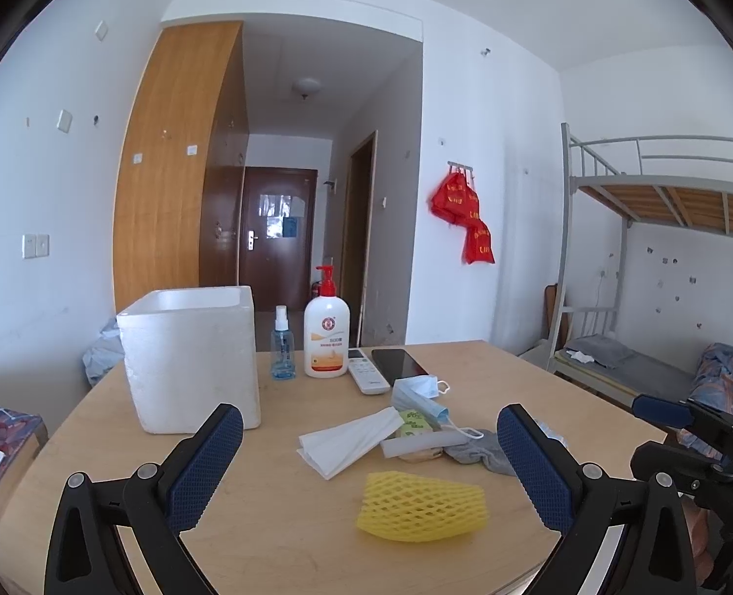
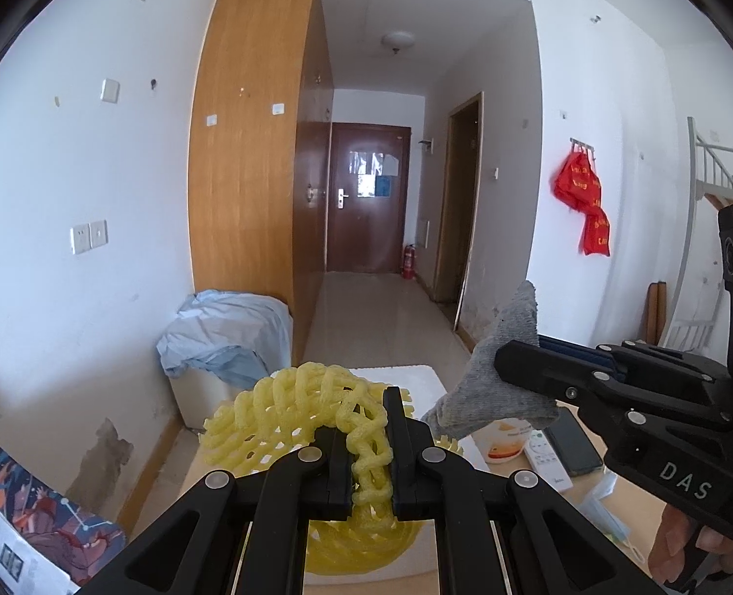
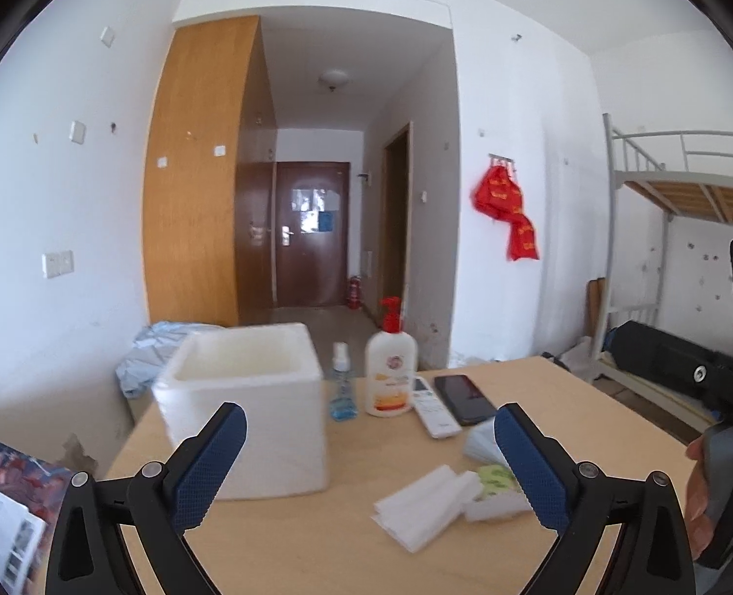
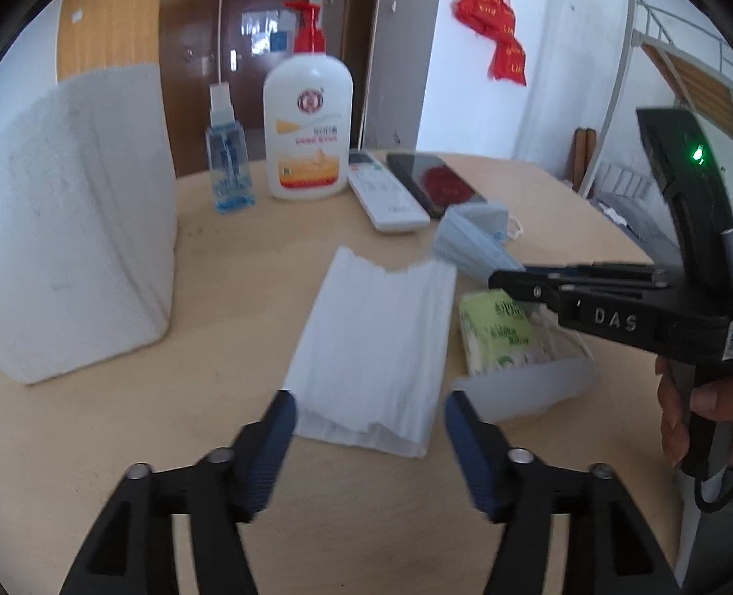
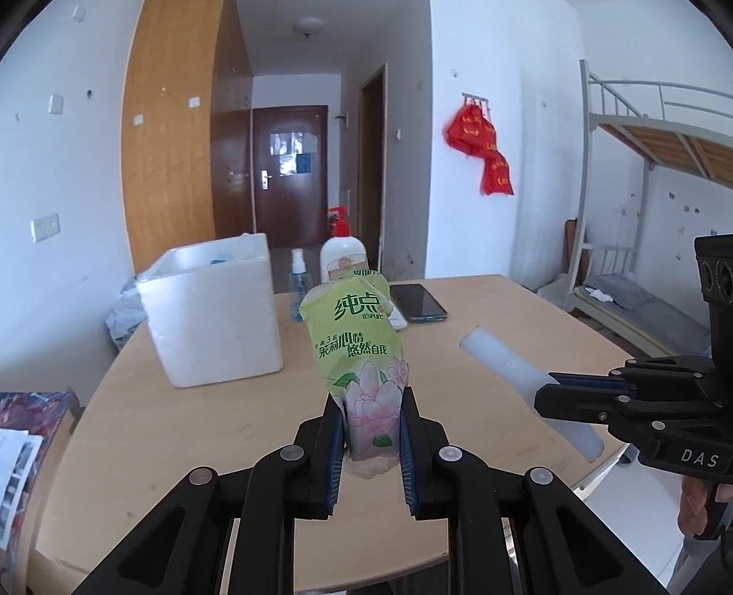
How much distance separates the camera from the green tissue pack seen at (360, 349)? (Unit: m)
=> 0.107
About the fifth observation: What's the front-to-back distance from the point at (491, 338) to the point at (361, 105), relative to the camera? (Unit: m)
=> 2.531
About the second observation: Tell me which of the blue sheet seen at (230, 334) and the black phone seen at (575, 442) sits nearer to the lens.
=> black phone
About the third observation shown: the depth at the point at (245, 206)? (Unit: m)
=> 1.841
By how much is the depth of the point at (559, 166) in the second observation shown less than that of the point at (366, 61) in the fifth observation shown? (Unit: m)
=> 1.124
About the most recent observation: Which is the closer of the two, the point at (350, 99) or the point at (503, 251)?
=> point at (503, 251)
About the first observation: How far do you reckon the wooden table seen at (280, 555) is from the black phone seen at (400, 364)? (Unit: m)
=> 0.442
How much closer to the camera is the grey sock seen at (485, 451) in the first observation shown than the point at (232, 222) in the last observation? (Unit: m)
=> 1.846
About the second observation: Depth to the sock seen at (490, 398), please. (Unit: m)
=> 0.123
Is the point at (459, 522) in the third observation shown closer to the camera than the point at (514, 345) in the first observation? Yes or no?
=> Yes
